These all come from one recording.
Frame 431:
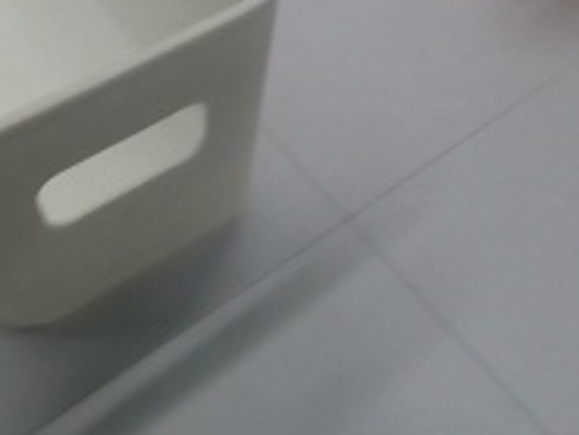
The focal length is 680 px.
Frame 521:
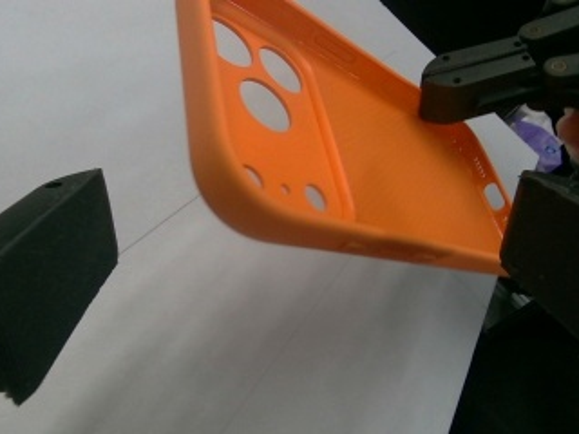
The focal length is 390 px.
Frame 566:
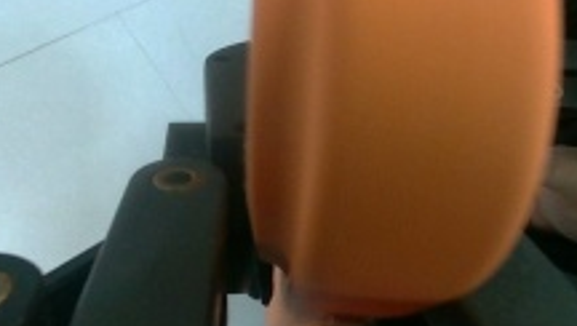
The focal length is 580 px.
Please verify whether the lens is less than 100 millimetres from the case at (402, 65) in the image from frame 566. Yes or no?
yes

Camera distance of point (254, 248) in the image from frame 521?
224 millimetres

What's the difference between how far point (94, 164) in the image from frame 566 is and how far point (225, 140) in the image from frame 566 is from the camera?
132 millimetres

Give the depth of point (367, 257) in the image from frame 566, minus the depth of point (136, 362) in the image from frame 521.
-108 millimetres

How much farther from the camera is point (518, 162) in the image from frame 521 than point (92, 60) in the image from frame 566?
178 millimetres

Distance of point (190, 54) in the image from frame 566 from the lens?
312 millimetres

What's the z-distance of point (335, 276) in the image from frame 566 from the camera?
64 millimetres

